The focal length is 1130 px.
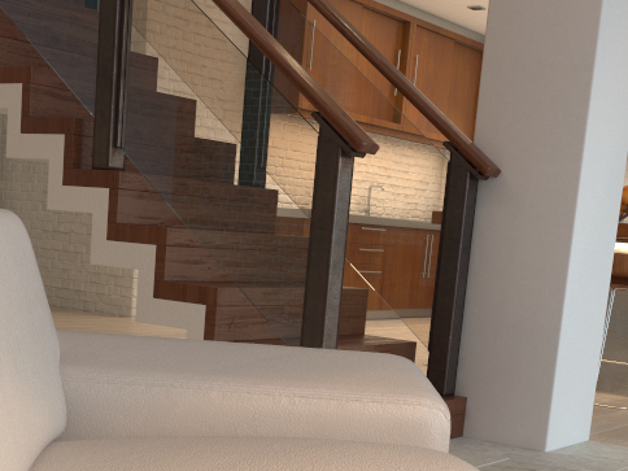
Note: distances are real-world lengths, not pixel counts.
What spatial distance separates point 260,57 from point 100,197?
1.11 meters

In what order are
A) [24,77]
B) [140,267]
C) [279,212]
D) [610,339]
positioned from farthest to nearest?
[610,339]
[24,77]
[140,267]
[279,212]

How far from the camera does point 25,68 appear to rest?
452 centimetres

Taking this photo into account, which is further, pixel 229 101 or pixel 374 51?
pixel 374 51

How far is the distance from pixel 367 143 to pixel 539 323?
1.14m

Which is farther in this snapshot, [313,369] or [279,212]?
[279,212]

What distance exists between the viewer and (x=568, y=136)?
4.32 meters

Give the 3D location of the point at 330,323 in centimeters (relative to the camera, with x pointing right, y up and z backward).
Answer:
(5, -29, -372)

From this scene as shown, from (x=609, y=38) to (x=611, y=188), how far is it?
0.57 m

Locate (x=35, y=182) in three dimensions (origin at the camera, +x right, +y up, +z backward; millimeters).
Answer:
(-2239, 422, -9199)

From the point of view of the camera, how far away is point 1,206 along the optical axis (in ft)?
30.9

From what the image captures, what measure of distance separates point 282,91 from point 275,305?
1406 mm

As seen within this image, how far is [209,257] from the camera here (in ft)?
14.0

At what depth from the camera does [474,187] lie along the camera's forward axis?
448 cm

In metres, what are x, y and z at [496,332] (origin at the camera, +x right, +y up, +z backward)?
(0.71, -0.38, -4.43)

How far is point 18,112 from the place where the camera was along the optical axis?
178 inches

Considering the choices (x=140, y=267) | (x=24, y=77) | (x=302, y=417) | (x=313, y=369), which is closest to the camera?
(x=302, y=417)

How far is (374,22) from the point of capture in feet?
34.0

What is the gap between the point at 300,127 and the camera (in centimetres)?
383

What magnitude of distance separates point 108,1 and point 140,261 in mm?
946

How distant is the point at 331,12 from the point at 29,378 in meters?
3.43

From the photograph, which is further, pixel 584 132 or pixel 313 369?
pixel 584 132

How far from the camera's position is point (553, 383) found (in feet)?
14.1
